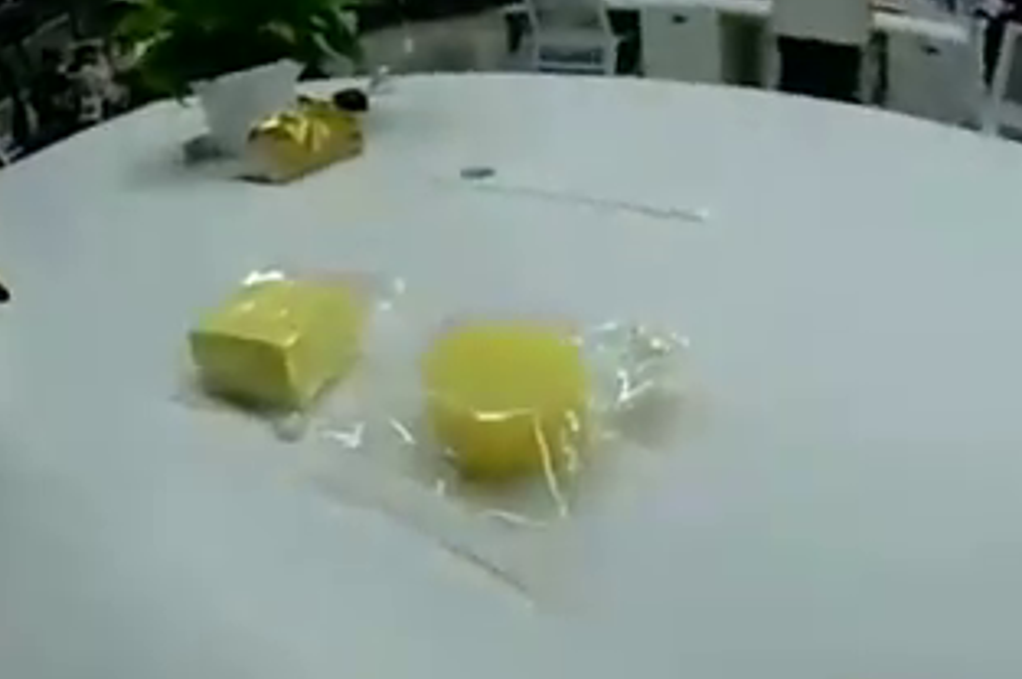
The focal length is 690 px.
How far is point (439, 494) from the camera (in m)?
0.312
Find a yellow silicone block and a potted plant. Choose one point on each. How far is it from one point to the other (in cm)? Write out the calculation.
Yellow silicone block: at (507, 386), depth ≈ 30.3 cm
Potted plant: at (246, 11), depth ≈ 80.7 cm
Difference in the image plane ≈ 59.1 cm
Depth difference = 80.7 - 30.3 = 50.4 cm
Straight-line distance = sqrt(difference in the image plane^2 + depth difference^2) = sqrt(59.1^2 + 50.4^2) = 77.7 cm
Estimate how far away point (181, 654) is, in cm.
25.6
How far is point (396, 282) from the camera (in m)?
0.502
